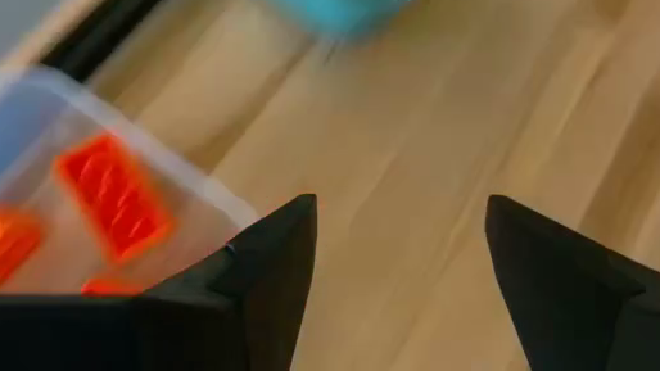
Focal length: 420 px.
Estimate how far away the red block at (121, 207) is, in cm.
22.8
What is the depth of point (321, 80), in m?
0.275
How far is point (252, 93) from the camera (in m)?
0.266
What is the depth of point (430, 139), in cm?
28.0
